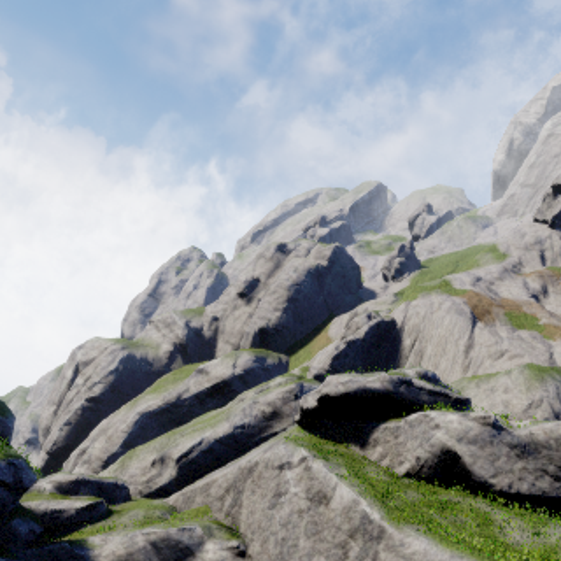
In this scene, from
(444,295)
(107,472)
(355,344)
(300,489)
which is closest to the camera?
(300,489)

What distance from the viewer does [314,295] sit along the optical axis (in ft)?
256

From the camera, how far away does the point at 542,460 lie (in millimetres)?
29328

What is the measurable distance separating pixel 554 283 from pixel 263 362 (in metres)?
36.6

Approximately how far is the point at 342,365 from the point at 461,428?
86.4 ft

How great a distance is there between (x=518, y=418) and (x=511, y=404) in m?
1.23

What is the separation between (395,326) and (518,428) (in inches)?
1164

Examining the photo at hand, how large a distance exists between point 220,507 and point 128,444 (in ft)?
97.3

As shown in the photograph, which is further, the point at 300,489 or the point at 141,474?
the point at 141,474

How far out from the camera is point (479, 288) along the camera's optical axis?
66904 millimetres

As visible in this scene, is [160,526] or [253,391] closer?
[160,526]

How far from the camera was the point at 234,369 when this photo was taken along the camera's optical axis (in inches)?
2539

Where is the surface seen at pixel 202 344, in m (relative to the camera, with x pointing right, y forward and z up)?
(-10.80, 75.44, -9.16)

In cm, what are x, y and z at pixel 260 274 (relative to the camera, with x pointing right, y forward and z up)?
(-308, 8012, 34)

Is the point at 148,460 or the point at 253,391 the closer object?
the point at 148,460

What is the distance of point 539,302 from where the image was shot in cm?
6650

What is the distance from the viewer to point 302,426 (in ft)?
116

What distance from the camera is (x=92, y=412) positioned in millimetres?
64369

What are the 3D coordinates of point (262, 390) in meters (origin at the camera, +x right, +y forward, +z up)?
(-1.74, 49.14, -10.03)

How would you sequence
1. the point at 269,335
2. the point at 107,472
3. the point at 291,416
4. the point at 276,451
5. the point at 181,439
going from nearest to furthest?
the point at 276,451, the point at 107,472, the point at 181,439, the point at 291,416, the point at 269,335

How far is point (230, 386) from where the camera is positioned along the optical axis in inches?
2539

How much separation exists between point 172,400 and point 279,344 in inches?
691

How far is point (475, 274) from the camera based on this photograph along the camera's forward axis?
71.5 m
